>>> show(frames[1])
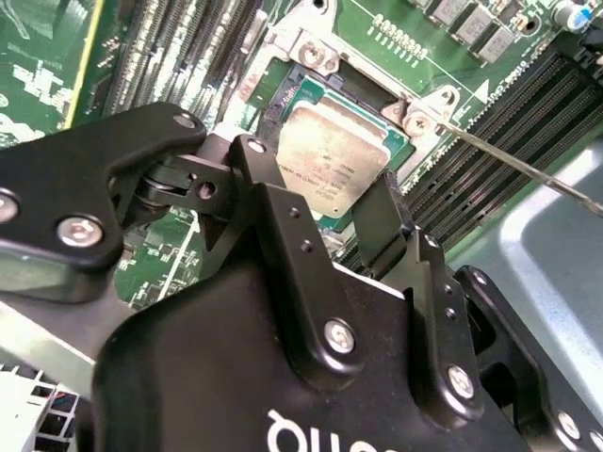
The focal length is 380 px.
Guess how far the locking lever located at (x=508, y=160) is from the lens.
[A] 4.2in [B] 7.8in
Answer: [A]
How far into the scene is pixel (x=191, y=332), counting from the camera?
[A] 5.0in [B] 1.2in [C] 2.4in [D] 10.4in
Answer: [C]
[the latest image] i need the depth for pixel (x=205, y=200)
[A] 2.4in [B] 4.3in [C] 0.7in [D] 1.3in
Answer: [B]
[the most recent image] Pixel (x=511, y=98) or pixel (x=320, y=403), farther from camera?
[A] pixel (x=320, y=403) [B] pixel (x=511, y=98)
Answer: [B]
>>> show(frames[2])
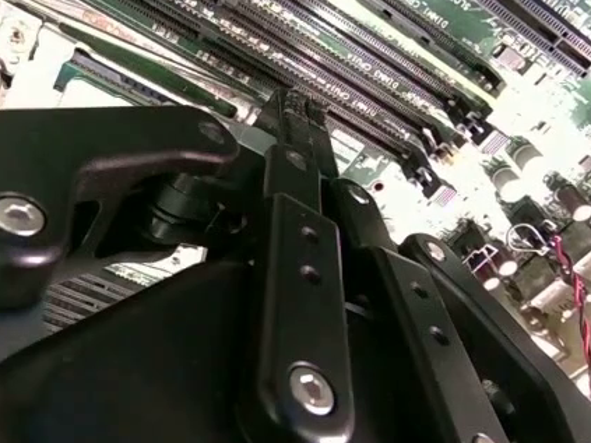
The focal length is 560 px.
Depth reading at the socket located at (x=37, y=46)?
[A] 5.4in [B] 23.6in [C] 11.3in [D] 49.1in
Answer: [A]
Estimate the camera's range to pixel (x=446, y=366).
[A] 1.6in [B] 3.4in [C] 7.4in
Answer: [B]
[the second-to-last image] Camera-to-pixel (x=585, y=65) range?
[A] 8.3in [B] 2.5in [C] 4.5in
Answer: [C]
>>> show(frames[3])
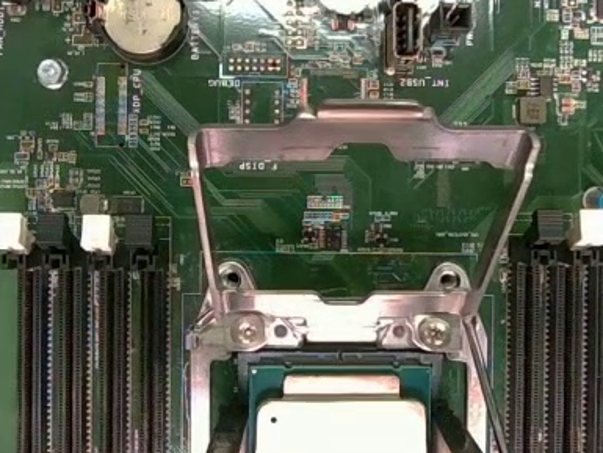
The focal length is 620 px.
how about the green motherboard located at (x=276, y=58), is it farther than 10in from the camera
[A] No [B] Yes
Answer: [A]
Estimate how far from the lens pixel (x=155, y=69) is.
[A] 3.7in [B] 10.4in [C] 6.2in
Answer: [C]
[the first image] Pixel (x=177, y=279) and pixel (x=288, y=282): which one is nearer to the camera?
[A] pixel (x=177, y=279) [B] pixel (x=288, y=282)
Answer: [B]
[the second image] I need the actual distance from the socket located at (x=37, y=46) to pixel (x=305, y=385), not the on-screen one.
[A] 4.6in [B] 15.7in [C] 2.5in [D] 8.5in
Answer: [A]
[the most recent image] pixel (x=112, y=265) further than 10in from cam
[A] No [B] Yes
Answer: [A]
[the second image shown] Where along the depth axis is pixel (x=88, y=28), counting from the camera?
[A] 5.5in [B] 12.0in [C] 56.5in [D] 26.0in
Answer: [A]
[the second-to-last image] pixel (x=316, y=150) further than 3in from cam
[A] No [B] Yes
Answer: [B]
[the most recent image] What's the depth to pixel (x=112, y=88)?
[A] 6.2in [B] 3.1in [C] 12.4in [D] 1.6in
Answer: [A]
